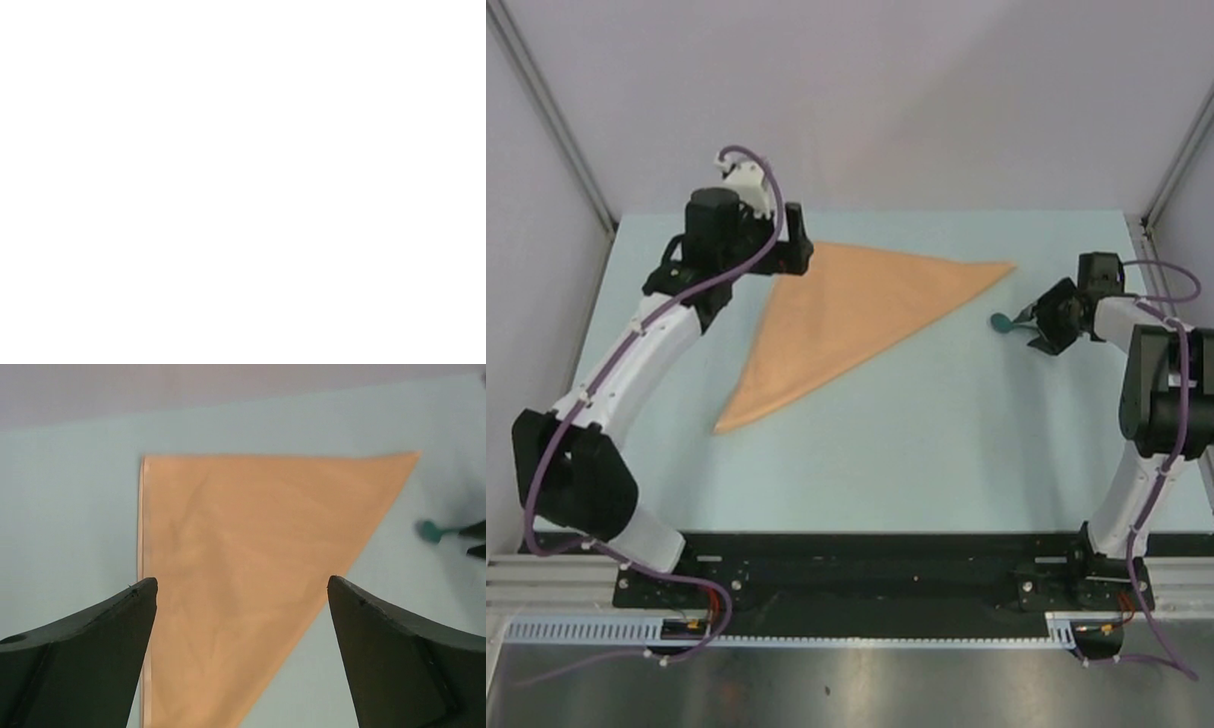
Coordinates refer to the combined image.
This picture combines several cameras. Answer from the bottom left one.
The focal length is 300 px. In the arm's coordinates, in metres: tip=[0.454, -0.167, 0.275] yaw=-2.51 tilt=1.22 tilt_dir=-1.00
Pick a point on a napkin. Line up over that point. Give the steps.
Napkin: at (243, 569)
Where the gripper would land: (213, 625)
Offset right in the picture ≈ 0.039 m
Offset up in the picture ≈ 0.077 m
Picture right, in the arm's axes = (cos(yaw), sin(yaw)) = (cos(-2.51), sin(-2.51)) = (-0.807, -0.590)
Picture up, in the arm's axes = (-sin(yaw), cos(yaw)) = (0.590, -0.807)
Move = offset right * picture right + offset up * picture up = 0.039 * (-0.807, -0.590) + 0.077 * (0.590, -0.807) = (0.014, -0.085) m
Target = tip + move = (0.454, -0.167) + (0.014, -0.085) = (0.468, -0.252) m
Distance to move = sqrt(0.014^2 + (-0.085)^2) = 0.086 m
Lined up before moving (within 0.02 m)? 0.086 >= 0.02, so no
